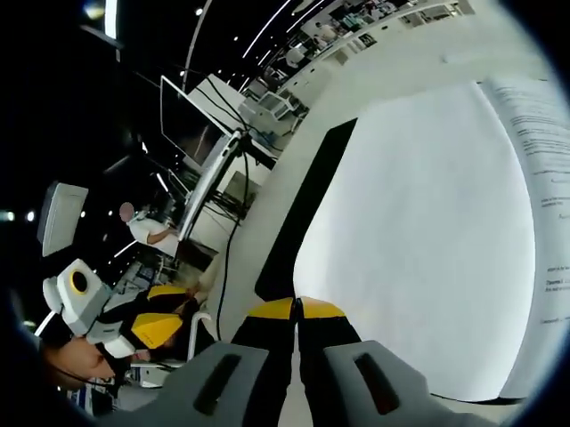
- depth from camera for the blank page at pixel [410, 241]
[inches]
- 4.7 in
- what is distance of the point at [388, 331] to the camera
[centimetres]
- 9.8 cm
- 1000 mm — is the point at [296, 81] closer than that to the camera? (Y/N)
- N
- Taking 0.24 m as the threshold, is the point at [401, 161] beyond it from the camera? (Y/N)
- N
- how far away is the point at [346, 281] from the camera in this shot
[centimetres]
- 14.8 cm
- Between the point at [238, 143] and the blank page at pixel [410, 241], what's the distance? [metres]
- 0.382 m
